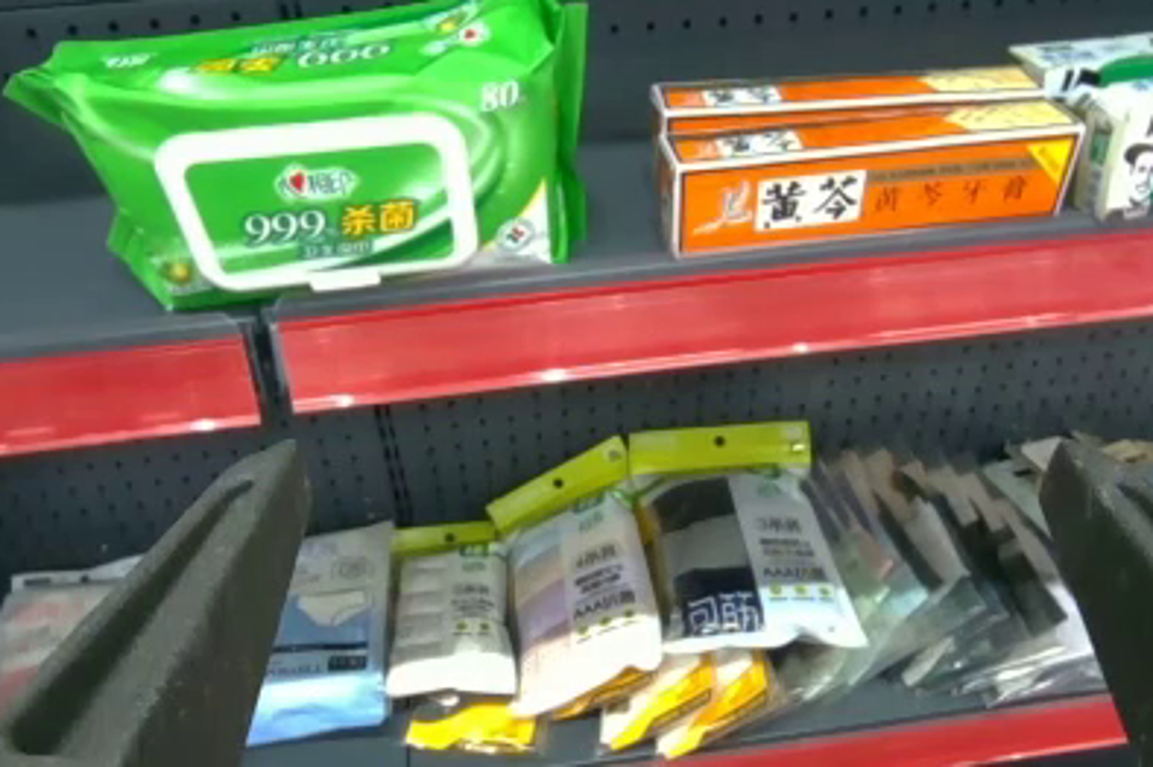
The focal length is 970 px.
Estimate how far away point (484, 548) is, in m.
0.829
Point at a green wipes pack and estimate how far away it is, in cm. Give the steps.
Pixel: (329, 153)
Opposite edges: (103, 178), (576, 116)
Apparent size = sqrt((576 - 103)^2 + (178 - 116)^2) = 477 px
Real size: about 18.5 cm
Depth = focal length * real size / apparent size = 970 * 18.5 / 477 = 37.6 cm
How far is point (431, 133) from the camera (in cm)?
36.6
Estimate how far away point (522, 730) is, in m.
0.724
